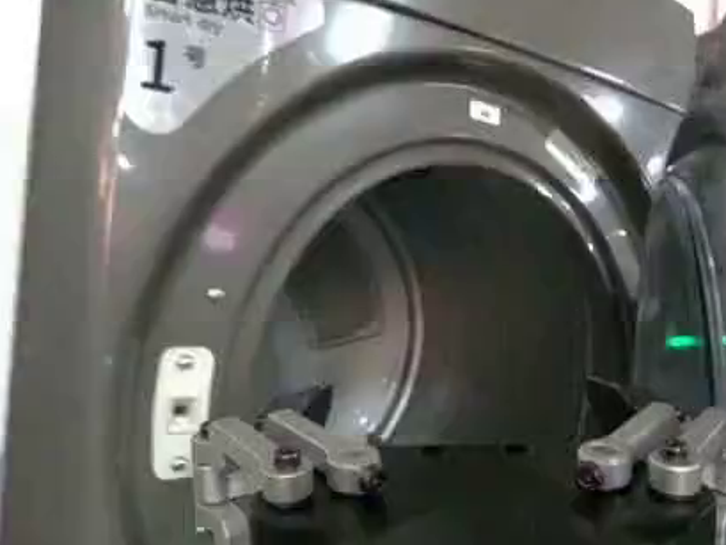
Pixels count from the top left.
<question>Which is further into the scene, point (183, 391) or point (664, 130)? Answer in a sentence.</question>
<answer>Comparing how far point (183, 391) and point (664, 130) are from the camera, the farther is point (664, 130).</answer>
<question>Which is further into the scene, point (368, 107) or point (174, 0)? Answer in a sentence.</question>
<answer>Comparing how far point (368, 107) and point (174, 0) are from the camera, the farther is point (368, 107).</answer>
<question>What's the range from the camera to point (281, 178), in cm? Answer in a sentence.</question>
<answer>Point (281, 178) sits 43.0 cm from the camera.</answer>
<question>Quick sanity check: point (43, 533) more than 20 cm out from the camera? Write 1 for yes and 0 for no.</question>
<answer>1</answer>
<question>What is the distance between the camera and point (329, 73), in cm? Answer in a sentence.</question>
<answer>Point (329, 73) is at a depth of 43.4 cm.</answer>
<question>In the actual world, point (329, 73) is how far from point (281, 178), in cm? Answer in a sentence.</question>
<answer>The segment joining point (329, 73) and point (281, 178) has a length of 8.6 cm.</answer>
